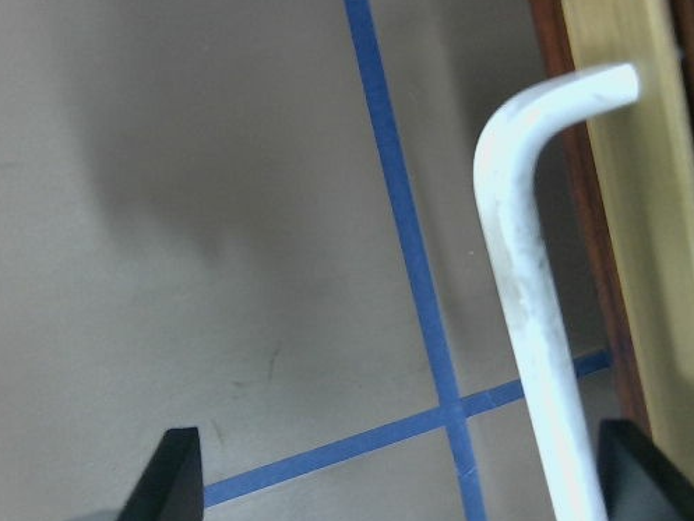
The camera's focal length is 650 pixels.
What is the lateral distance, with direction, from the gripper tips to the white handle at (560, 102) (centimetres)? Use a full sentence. The TCP must translate sideways to align with the white handle at (560, 102), by 3.6 centimetres right.
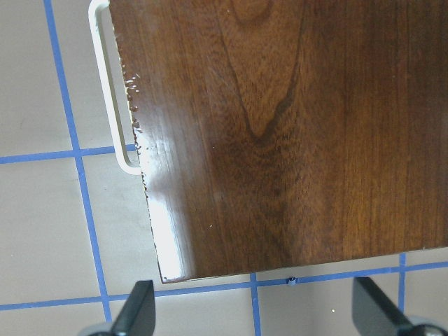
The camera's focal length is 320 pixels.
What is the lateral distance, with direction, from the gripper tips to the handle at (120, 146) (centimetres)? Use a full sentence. The TCP must translate sideways to align with the handle at (120, 146), by 11.6 centimetres left.
